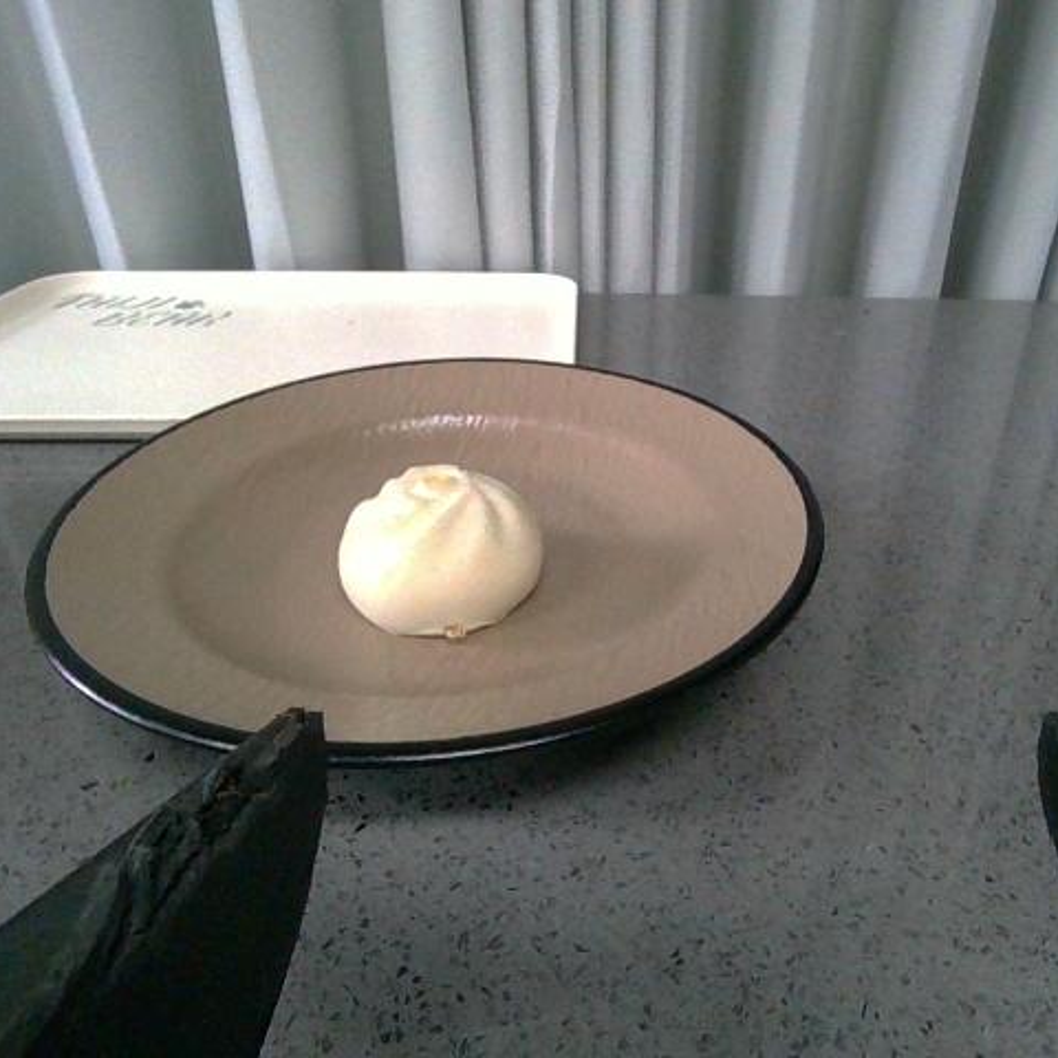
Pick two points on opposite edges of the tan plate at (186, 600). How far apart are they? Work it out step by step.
True size ~ 21.0 cm
Edges: (27, 601), (819, 522)
Apparent size = sqrt((819 - 27)**2 + (601 - 522)**2) = 796 px
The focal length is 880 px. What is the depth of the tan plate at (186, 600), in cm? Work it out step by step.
Depth = focal length * true size / apparent size = 880 * 21.0 / 796 = 23.2 cm
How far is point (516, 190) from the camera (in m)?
0.618
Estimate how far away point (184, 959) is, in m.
0.072
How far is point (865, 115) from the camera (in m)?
0.619
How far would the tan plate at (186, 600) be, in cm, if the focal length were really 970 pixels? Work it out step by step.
Depth = focal length * true size / apparent size = 970 * 21.0 / 796 = 25.6 cm
